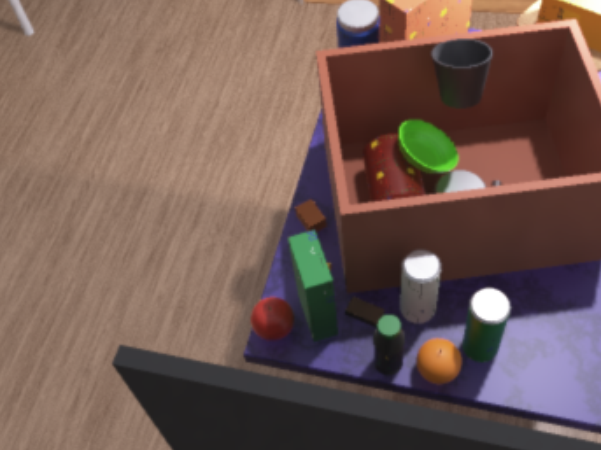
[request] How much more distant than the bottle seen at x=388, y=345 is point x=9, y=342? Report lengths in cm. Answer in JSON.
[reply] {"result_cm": 92.5}
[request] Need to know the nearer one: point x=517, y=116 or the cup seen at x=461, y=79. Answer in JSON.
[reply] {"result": "cup seen at x=461, y=79"}
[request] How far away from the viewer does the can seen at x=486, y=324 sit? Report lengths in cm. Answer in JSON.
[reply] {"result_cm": 105.4}
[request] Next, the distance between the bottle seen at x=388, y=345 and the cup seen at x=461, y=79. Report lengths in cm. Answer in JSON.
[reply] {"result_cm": 39.8}
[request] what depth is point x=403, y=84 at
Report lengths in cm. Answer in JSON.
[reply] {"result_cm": 128.0}
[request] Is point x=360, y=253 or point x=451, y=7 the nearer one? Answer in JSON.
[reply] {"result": "point x=360, y=253"}
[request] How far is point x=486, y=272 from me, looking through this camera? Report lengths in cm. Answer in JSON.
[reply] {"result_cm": 122.7}
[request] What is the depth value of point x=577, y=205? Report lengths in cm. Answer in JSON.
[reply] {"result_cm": 109.3}
